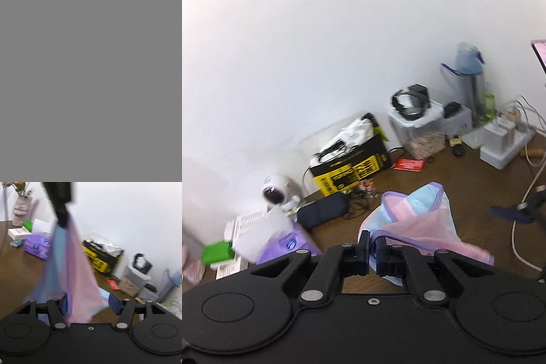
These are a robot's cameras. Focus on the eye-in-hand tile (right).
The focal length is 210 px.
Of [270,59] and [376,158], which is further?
[376,158]

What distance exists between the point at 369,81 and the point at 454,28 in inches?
11.52

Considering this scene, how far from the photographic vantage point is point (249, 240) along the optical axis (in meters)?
0.344

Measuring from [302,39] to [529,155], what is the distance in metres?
0.596

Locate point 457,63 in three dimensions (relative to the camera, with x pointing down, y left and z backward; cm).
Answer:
(-32.7, -25.1, -46.3)

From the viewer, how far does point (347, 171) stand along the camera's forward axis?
0.500 m

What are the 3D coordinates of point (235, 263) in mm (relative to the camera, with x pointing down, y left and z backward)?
(214, 349, -453)

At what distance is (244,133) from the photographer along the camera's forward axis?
0.451 meters

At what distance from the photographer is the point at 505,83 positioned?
511 millimetres

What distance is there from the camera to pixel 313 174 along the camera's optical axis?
485mm

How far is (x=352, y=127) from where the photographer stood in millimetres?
451

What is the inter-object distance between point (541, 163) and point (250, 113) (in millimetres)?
706

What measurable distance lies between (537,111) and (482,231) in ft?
1.671

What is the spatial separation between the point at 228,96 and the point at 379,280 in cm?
51.4

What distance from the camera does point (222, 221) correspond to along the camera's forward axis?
563mm

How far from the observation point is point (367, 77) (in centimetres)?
46.3

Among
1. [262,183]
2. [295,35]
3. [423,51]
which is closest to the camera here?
[295,35]

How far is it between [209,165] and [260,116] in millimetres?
207

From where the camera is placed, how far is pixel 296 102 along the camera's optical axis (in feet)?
1.487

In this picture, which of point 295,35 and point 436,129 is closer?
point 295,35

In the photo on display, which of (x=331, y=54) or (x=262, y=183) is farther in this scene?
(x=262, y=183)

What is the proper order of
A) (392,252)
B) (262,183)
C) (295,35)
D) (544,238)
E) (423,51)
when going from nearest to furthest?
1. (392,252)
2. (544,238)
3. (295,35)
4. (423,51)
5. (262,183)

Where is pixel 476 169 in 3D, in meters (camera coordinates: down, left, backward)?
(-0.030, -0.258, -0.432)
